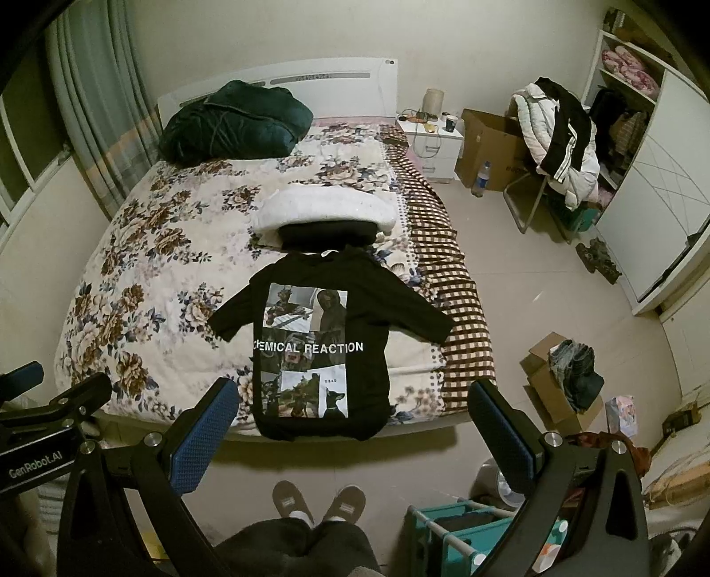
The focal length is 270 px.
From the camera's viewpoint, the farther of the surface at <374, 278> and the surface at <421, 343> is the surface at <374, 278>.
From the camera's viewpoint, the farther of the surface at <467, 99> and the surface at <246, 457> is the surface at <467, 99>.
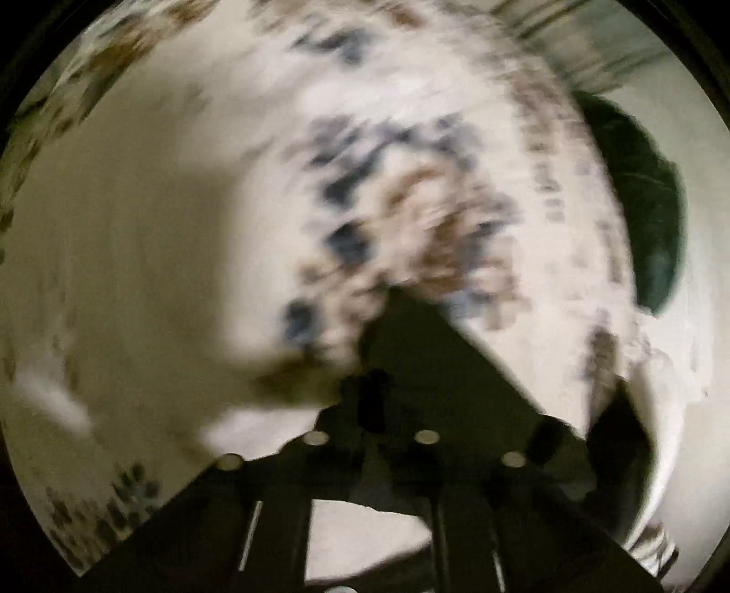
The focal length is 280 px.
From the camera's viewpoint, the farther of the surface at <601, 398> and the surface at <178, 386> is the surface at <601, 398>.
From the camera's viewpoint, the farther of the surface at <165, 334> and the surface at <339, 94> is the surface at <339, 94>.
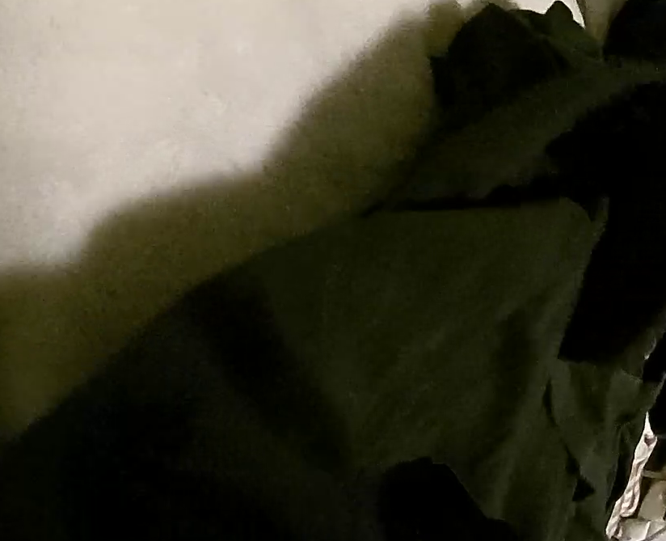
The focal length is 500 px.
From the camera's viewpoint, the farther of the surface at <401, 329> and the surface at <7, 249> is the surface at <401, 329>.
From the camera's viewpoint, the farther of the surface at <358, 408> and the surface at <427, 95> is the surface at <427, 95>.
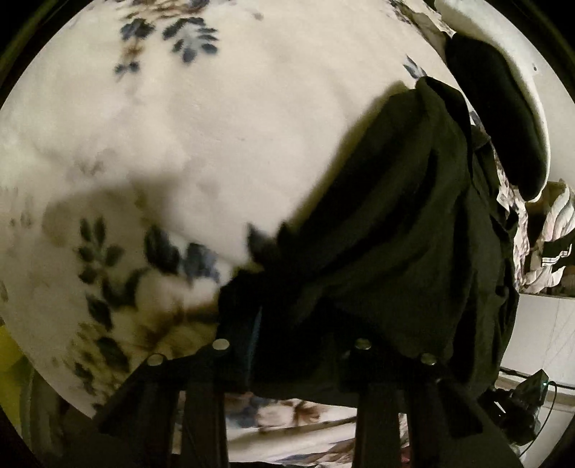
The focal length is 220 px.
From the camera's viewpoint, the farther of the surface at <442, 314> and the surface at <320, 137> is the surface at <442, 314>.
From the camera's viewpoint, the farther of the surface at <302, 70> and the surface at <399, 82> is the surface at <399, 82>.
